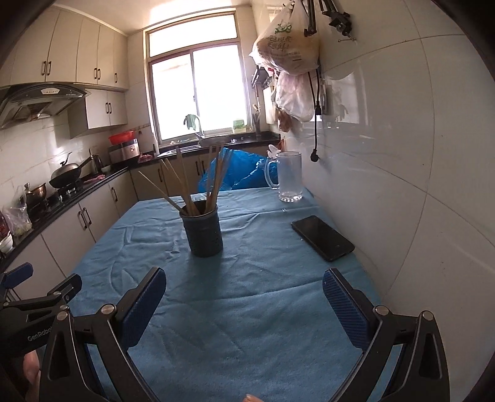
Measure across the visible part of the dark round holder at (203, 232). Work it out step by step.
Physical size ≈ 7.0 cm
Edges: (187, 236), (220, 230)
Size in pixels = sqrt((220 - 187)^2 + (236 - 230)^2) = 34 px
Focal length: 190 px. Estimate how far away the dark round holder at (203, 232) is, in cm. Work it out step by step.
Depth = focal length * physical size / size in pixels = 190 * 7.0 / 34 = 39.1 cm
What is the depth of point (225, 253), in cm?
40.2
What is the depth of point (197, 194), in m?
0.725
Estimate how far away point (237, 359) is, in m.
0.193
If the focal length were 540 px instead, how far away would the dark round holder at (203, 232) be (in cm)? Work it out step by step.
Depth = focal length * physical size / size in pixels = 540 * 7.0 / 34 = 111.2 cm
